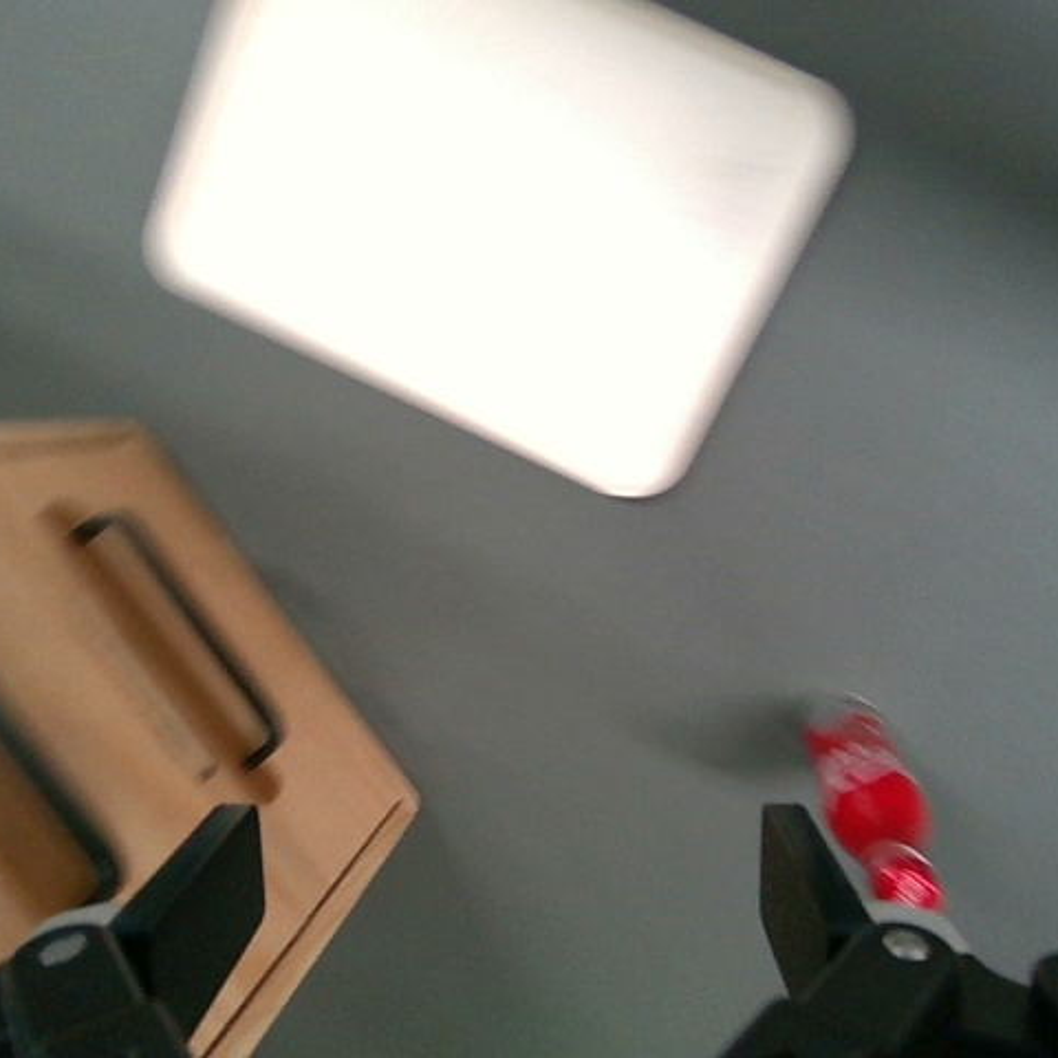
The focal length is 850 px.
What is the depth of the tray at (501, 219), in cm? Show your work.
Real size ~ 40.7 cm
Edge pixels: (201, 49), (768, 314)
Size in pixels = sqrt((768 - 201)**2 + (314 - 49)**2) = 626 px
Depth = focal length * real size / size in pixels = 850 * 40.7 / 626 = 55.3 cm
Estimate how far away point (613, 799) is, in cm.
59.2
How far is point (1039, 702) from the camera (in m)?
0.533
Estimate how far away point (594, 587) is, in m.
0.569
